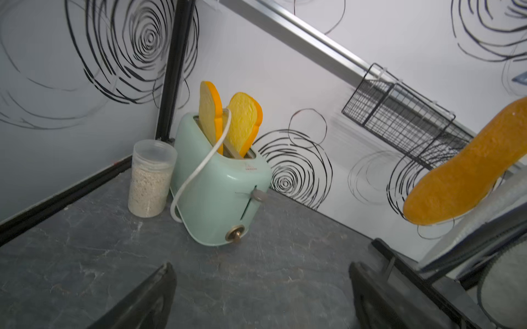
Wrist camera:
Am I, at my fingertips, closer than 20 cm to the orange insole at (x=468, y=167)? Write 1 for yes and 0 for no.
0

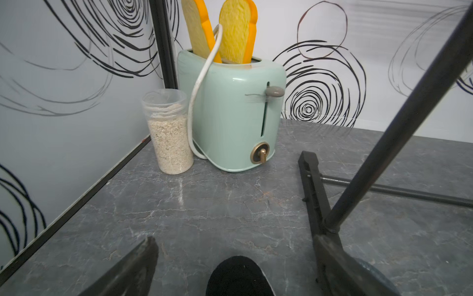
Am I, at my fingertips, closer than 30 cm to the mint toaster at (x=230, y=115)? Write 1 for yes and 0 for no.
1

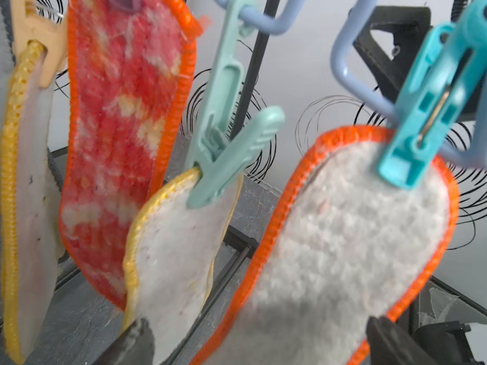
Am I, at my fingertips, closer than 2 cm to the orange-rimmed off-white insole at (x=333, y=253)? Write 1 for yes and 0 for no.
0

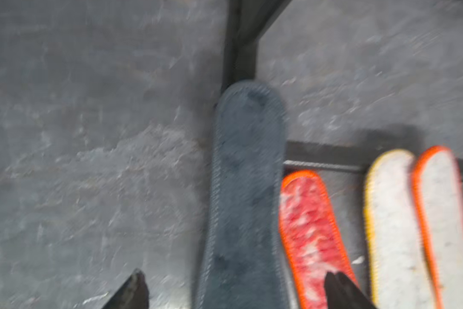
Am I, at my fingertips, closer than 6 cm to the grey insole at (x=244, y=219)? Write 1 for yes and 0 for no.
0

